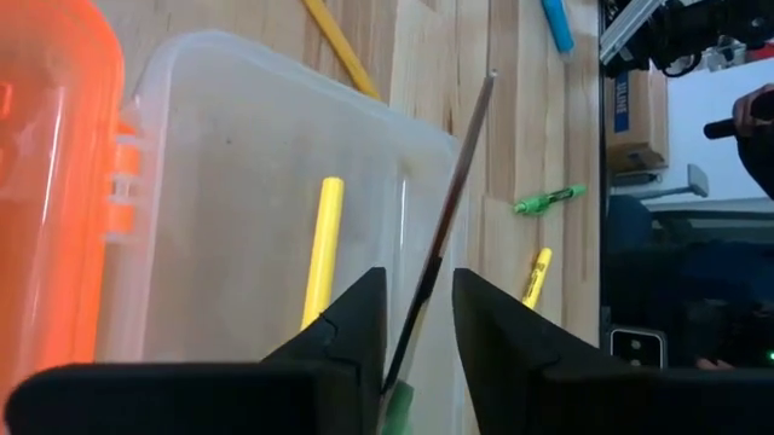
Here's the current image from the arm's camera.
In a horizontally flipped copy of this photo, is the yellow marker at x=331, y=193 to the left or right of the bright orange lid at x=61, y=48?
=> Left.
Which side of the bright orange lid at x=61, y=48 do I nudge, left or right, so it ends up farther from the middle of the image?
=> Right.
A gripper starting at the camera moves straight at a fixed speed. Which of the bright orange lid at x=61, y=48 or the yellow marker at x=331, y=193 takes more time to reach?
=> The yellow marker.
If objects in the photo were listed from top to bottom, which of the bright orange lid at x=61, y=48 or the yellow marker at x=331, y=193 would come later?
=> The yellow marker.
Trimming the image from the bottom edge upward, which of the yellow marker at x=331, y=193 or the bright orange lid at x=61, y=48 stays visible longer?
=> The bright orange lid.
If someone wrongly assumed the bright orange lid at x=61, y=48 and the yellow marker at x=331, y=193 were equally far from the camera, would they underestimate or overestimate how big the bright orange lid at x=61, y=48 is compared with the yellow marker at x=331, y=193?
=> Overestimate.
